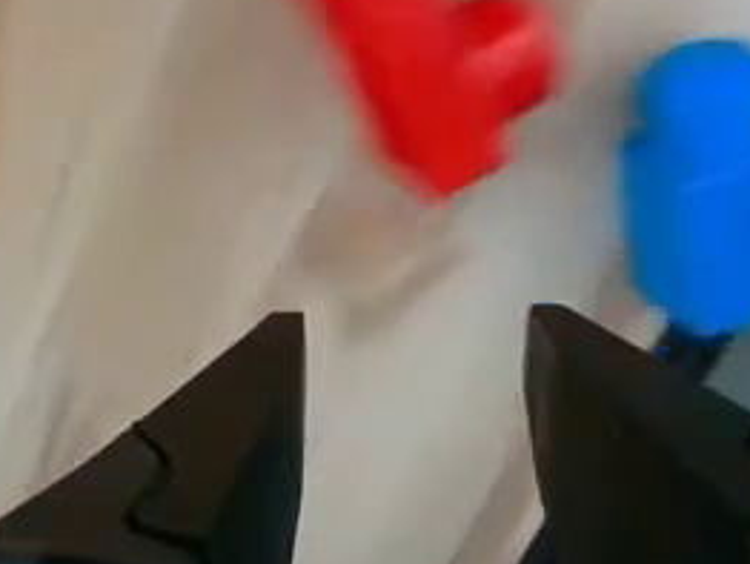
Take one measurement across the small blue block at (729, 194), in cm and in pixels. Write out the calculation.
Real size: about 6.2 cm
Edge pixels: (717, 42), (740, 330)
Size in pixels = sqrt((740 - 717)^2 + (330 - 42)^2) = 289 px
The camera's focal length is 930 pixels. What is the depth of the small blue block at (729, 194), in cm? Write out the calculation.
Distance from the camera = focal length * real size / size in pixels = 930 * 6.2 / 289 = 20.0 cm
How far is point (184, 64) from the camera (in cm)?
19.7
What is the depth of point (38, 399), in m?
0.21
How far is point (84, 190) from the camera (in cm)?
20.2
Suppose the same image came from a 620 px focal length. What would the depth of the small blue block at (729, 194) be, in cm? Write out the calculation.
Distance from the camera = focal length * real size / size in pixels = 620 * 6.2 / 289 = 13.3 cm
